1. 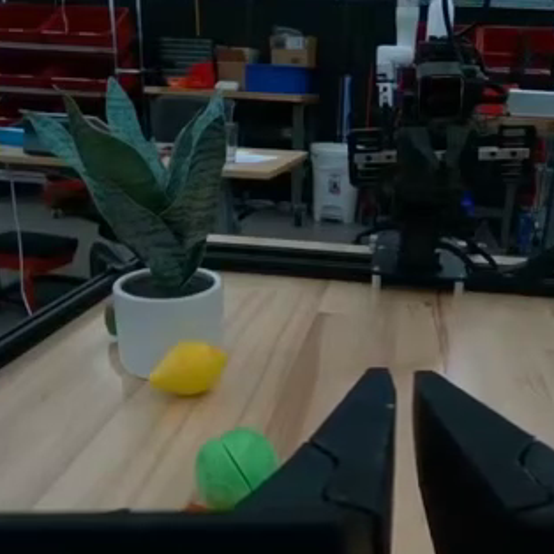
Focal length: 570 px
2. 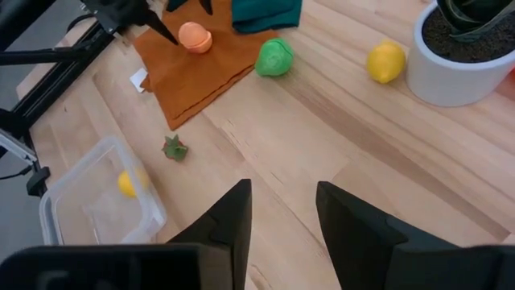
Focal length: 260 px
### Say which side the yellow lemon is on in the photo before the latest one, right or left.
left

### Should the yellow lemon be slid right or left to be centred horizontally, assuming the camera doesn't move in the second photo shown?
left

